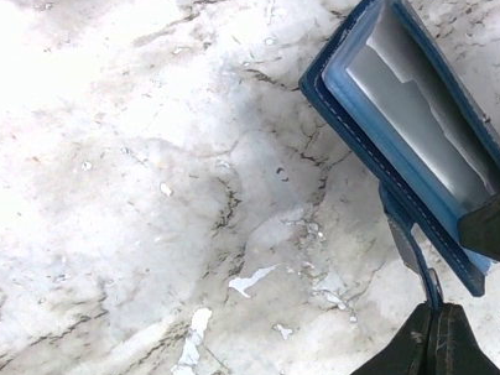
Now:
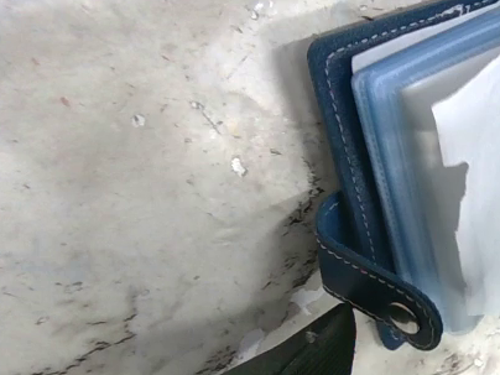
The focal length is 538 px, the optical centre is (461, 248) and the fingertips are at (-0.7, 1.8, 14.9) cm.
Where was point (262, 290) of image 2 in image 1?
[203, 278]
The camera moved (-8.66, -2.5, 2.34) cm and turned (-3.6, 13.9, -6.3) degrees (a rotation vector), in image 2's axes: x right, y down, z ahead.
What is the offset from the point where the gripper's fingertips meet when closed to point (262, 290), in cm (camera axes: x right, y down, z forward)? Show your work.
Match in image 1: (203, 278)
Lens distortion: small
Corrected for the turn = (203, 278) rotated by (3.6, -13.9, 6.3) degrees = (17, 205)
Shift in x = 17 − 262 = -245 px
Pixels from centre = 17 − 461 = -444 px
Depth = (focal length × move right − pixels from centre × move ahead) ÷ shift = (538 × (-8.66) − (-444) × 2.34) ÷ (-245) = (-4659.08 − (-1038.96)) ÷ (-245) = -3620.12 ÷ (-245) = 14.8 cm
Right of the camera = (x − centre x) × depth ÷ focal length = (262 − 461) × 14.8 ÷ 538 = -5.5 cm
Down from the camera = (y − centre y) × depth ÷ focal length = (290 − 248) × 14.8 ÷ 538 = 1.2 cm
Offset = (right, down, depth) − fingertips = (-5.5, 1.2, 14.8) − (-0.7, 1.8, 14.9) = (-4.8, -0.6, -0.1) cm
Between the fingers? maybe
